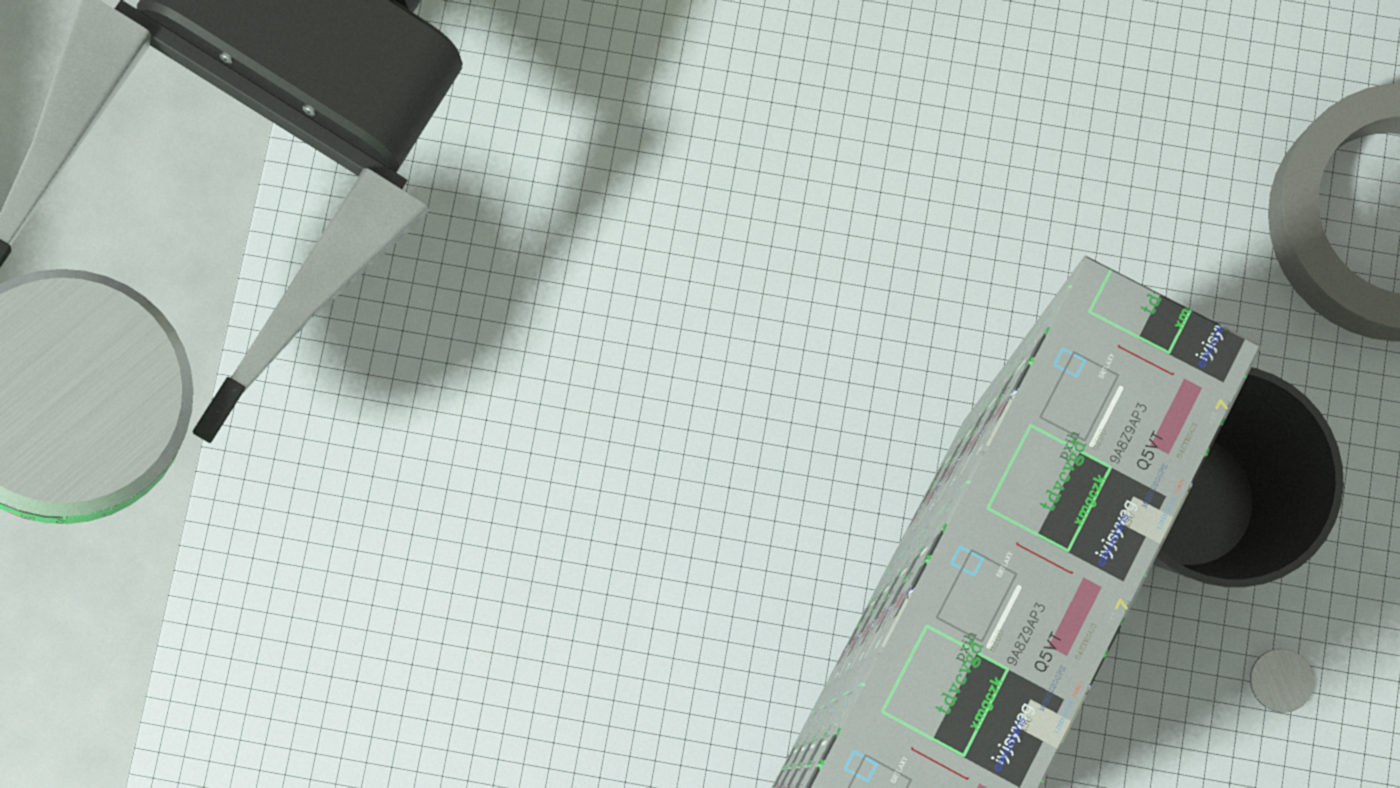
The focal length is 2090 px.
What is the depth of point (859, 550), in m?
0.856
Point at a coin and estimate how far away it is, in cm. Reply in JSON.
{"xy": [1282, 680], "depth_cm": 84.4}
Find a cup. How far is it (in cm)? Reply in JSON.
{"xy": [1259, 491], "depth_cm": 84.8}
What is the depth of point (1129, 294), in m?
0.586
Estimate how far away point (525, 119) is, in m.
0.889
